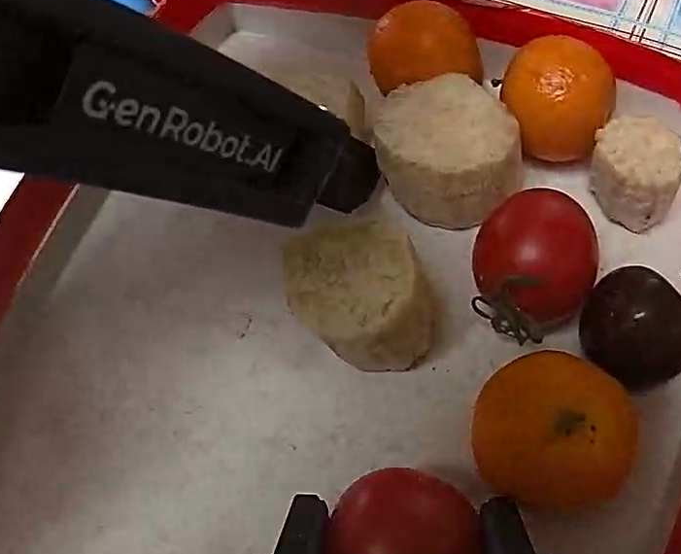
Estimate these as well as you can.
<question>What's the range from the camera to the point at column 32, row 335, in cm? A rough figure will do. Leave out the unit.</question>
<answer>18</answer>
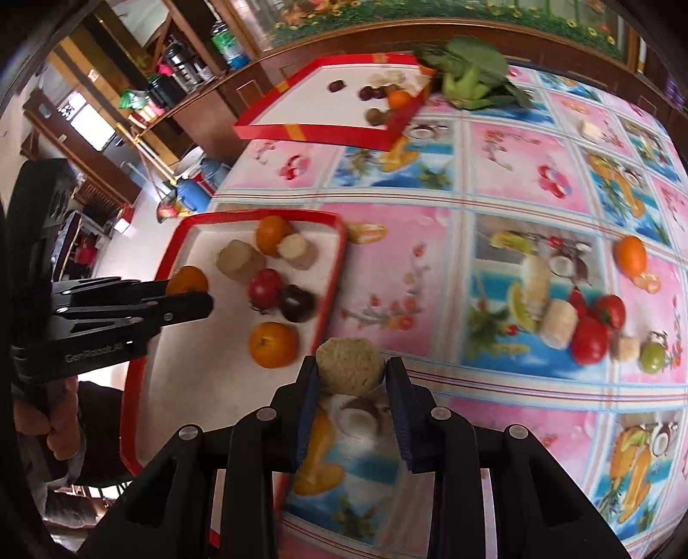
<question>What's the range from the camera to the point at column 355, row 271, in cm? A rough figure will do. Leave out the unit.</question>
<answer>21</answer>
